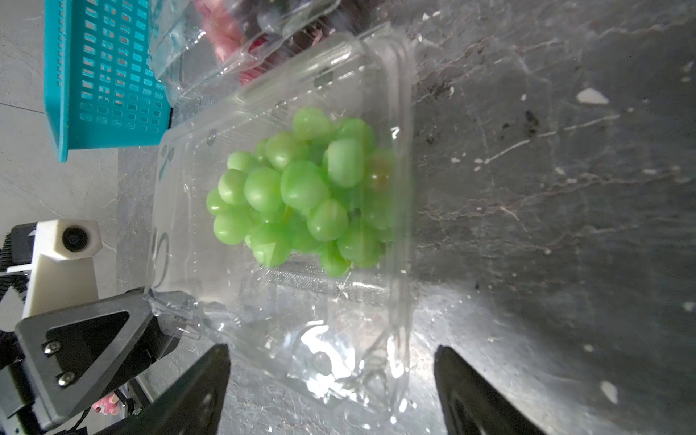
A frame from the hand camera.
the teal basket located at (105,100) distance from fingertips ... 35.6 centimeters
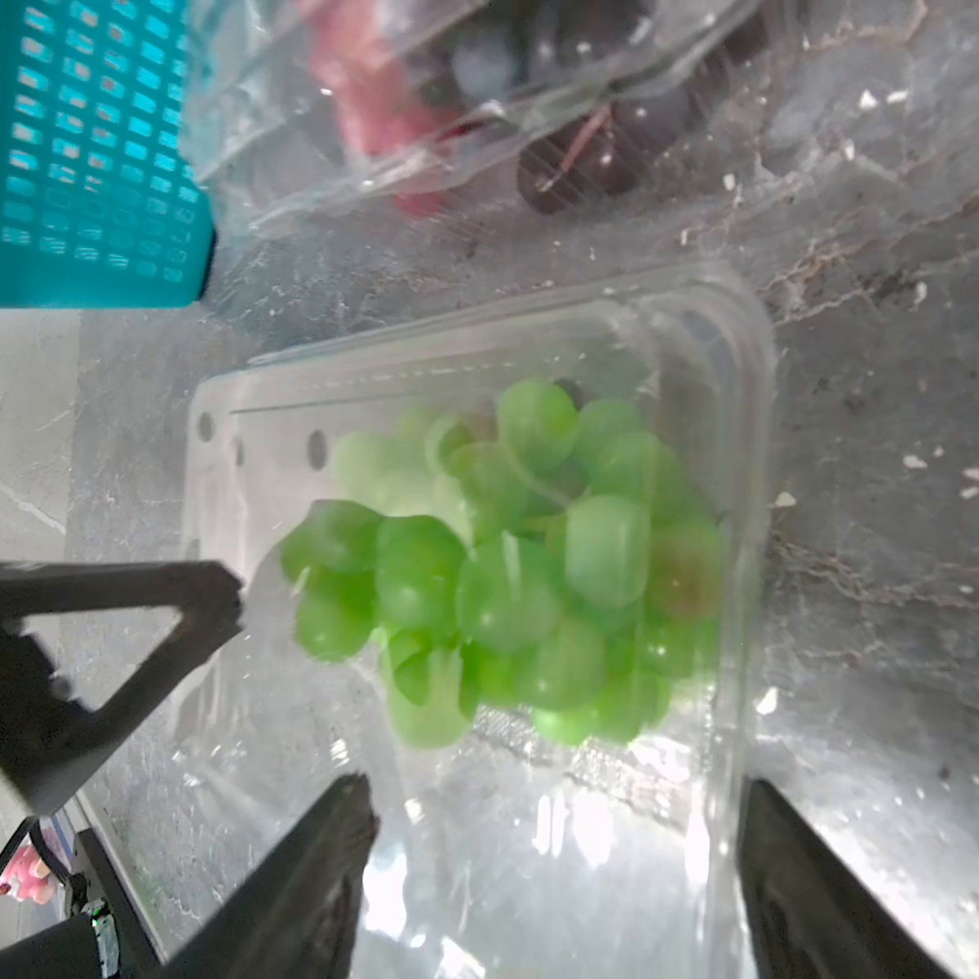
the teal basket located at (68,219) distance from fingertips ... 33.5 centimeters
